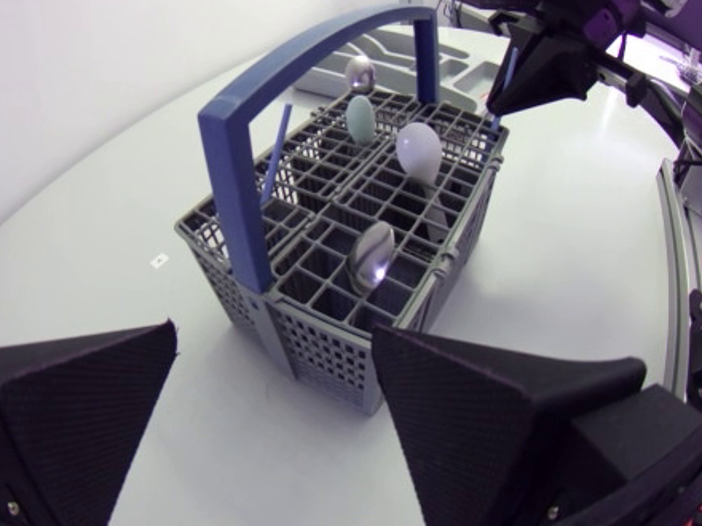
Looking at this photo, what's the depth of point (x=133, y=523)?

roughly 17.7 cm

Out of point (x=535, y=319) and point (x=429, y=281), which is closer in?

point (x=429, y=281)

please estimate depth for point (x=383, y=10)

roughly 16.1 cm

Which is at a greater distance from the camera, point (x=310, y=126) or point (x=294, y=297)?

point (x=310, y=126)

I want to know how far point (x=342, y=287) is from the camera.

roughly 17.3 cm

